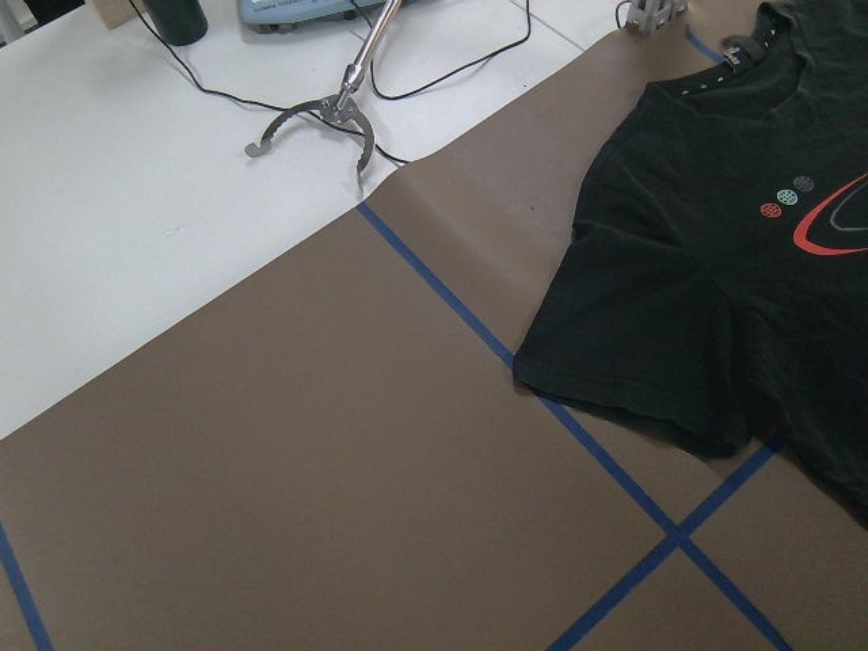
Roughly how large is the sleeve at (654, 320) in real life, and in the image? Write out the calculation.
Real size: about 16.0 cm
Edge pixels: (553, 281), (739, 353)
Size in pixels = sqrt((739 - 553)^2 + (353 - 281)^2) = 199 px
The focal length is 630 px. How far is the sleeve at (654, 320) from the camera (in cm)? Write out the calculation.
Distance from the camera = focal length * real size / size in pixels = 630 * 16.0 / 199 = 50.7 cm
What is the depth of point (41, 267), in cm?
74.1
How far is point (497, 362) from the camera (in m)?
0.524
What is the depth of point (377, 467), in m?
0.491
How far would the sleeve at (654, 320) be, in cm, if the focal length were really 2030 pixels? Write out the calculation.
Distance from the camera = focal length * real size / size in pixels = 2030 * 16.0 / 199 = 163.2 cm
